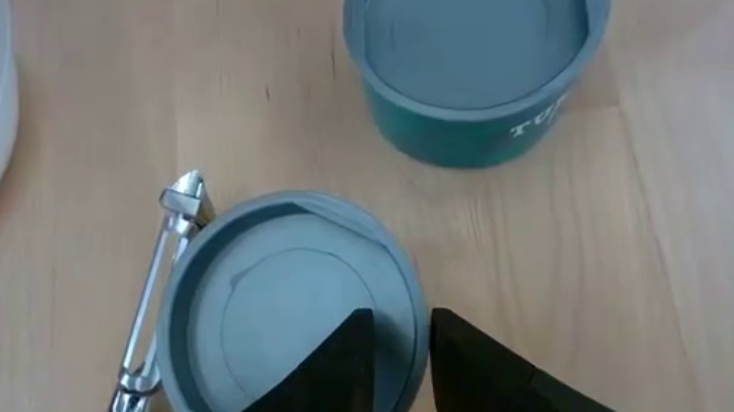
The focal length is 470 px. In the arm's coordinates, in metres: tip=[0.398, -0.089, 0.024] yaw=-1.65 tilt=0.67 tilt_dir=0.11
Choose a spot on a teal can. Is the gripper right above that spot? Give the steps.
Teal can: pixel (475, 67)
Spot straight below the gripper: (399, 325)
Offset right in the picture ≈ 0.022 m
Offset up in the picture ≈ 0.064 m
Picture right, in the arm's axes = (cos(yaw), sin(yaw)) = (cos(-1.65), sin(-1.65)) = (-0.079, -0.997)
Picture up, in the arm's axes = (-sin(yaw), cos(yaw)) = (0.997, -0.079)
Move = offset right × picture right + offset up × picture up = 0.022 × (-0.079, -0.997) + 0.064 × (0.997, -0.079) = (0.062, -0.027) m
Goal = tip + move = (0.398, -0.089) + (0.062, -0.027) = (0.460, -0.116) m
Distance to move = √(0.062² + (-0.027)²) = 0.068 m
Lined up (within 0.02 m)? 0.068 ≥ 0.02, so no
